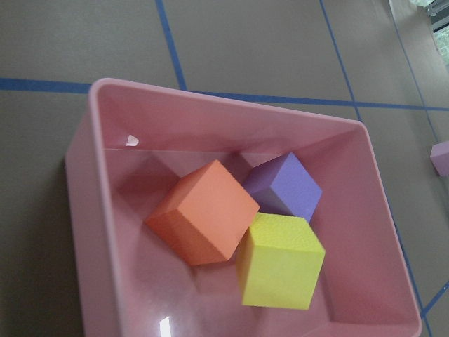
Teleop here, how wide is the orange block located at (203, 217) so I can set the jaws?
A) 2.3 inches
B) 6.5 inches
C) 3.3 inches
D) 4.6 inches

C

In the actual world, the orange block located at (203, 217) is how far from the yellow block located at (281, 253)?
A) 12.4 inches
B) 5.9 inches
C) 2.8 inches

C

